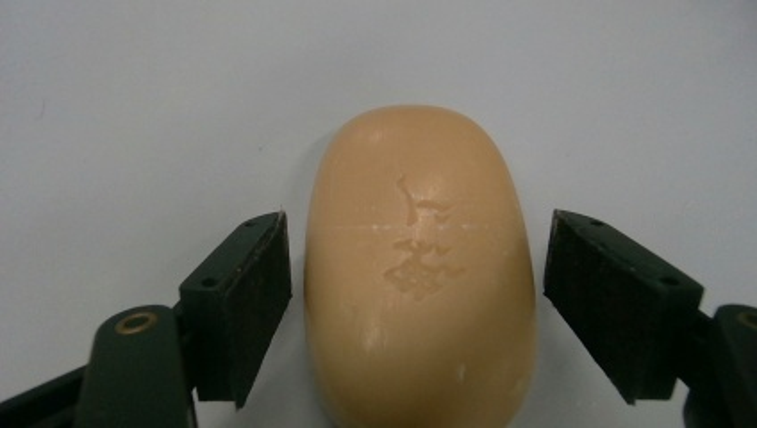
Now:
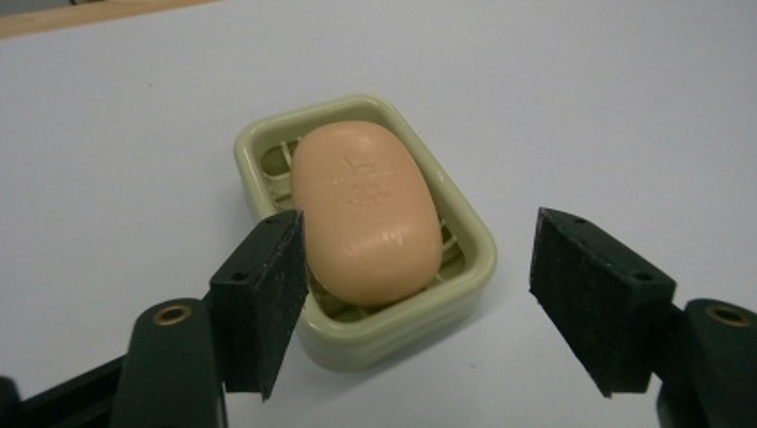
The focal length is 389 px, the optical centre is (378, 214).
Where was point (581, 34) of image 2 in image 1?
out of view
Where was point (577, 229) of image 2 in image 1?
on the gripper
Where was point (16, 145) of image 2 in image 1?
out of view
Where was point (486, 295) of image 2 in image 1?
out of view
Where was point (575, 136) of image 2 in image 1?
[220, 129]
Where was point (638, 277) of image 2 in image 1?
on the gripper
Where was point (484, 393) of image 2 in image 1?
out of view
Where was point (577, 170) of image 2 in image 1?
[204, 208]
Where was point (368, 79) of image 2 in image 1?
out of view
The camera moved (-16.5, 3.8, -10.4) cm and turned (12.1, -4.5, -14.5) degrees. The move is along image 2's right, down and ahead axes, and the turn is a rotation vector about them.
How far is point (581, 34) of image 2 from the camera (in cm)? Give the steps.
In image 1: out of view, so can't triangulate
Depth: about 31.9 cm
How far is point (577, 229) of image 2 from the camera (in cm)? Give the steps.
In image 1: it moves with the camera, so can't triangulate
Depth: about 8.6 cm
